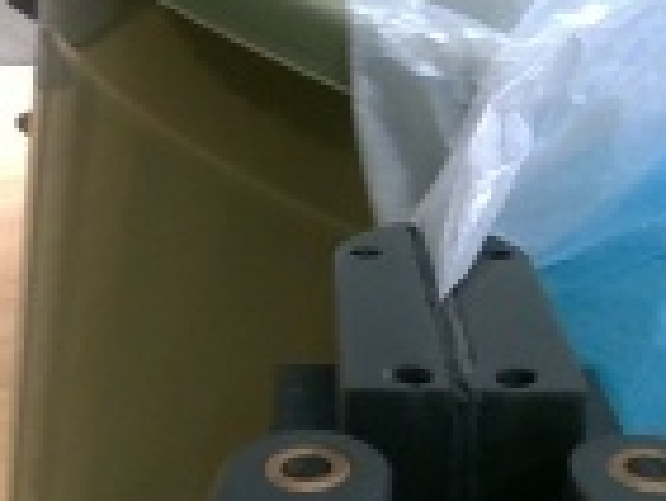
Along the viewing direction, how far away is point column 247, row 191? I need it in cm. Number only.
16.4
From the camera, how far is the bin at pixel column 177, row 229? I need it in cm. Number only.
17.2
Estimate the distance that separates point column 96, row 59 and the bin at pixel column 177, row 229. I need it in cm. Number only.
3.0
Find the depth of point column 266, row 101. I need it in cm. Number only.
15.7
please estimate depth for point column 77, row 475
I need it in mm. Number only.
209
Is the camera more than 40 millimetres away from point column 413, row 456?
Yes.
